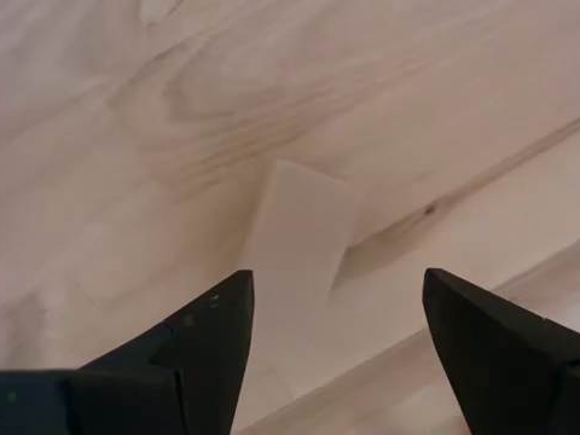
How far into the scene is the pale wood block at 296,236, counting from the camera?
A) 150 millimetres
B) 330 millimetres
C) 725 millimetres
A
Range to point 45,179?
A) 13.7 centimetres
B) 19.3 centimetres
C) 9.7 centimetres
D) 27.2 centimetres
A
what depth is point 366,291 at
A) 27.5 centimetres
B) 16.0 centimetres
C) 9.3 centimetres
B
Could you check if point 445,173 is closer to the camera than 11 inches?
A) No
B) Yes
B
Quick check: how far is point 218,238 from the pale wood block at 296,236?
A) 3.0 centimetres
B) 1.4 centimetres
A
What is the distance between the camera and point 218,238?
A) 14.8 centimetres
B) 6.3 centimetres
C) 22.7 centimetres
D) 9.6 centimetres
A
